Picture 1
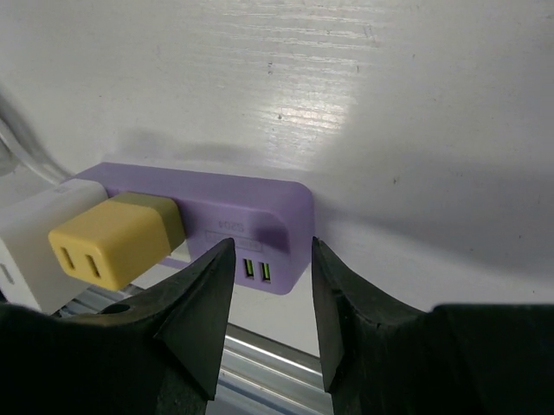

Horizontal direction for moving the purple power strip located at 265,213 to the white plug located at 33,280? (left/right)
left
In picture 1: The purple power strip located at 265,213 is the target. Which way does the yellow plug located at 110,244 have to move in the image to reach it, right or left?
right
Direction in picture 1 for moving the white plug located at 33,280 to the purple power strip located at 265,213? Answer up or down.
up
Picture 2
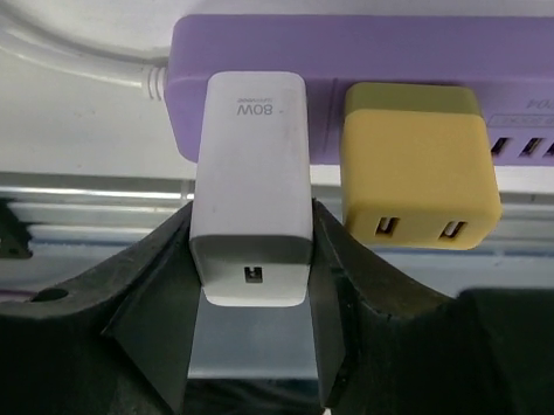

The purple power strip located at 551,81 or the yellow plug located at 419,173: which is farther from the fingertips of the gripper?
the purple power strip
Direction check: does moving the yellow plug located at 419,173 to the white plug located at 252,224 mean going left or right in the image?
left
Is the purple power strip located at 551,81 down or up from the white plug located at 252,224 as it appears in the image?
up
